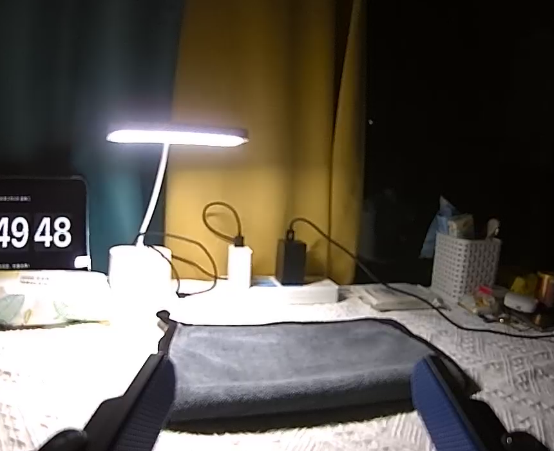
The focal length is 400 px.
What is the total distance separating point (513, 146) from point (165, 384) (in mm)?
889

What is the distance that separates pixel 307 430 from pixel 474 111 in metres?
0.706

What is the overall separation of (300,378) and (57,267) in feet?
1.267

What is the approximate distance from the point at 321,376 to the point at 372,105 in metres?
0.498

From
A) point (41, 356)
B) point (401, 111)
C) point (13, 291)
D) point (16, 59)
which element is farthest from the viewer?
point (401, 111)

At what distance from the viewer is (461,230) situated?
628mm

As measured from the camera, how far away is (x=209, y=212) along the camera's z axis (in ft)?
2.034

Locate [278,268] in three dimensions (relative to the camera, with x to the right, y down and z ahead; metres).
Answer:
(0.002, 0.067, 0.613)

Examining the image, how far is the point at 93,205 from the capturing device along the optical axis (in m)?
0.569

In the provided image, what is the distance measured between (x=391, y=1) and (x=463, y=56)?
0.192 m

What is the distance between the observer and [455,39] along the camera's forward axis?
2.284 ft

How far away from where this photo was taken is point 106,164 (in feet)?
1.865

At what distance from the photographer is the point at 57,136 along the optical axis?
53.8 centimetres

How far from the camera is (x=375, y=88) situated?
0.664 metres

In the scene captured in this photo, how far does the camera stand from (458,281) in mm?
620

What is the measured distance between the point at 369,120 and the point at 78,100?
1.585ft

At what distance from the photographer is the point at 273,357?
1.282ft

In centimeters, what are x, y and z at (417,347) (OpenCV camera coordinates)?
(15.8, 13.5, 41.0)

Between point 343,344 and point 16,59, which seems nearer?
point 343,344

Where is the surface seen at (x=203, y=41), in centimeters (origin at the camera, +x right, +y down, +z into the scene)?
(-11.3, -28.3, 55.5)

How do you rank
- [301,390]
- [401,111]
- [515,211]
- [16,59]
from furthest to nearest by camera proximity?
1. [515,211]
2. [401,111]
3. [16,59]
4. [301,390]

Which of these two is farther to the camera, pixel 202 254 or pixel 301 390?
pixel 202 254
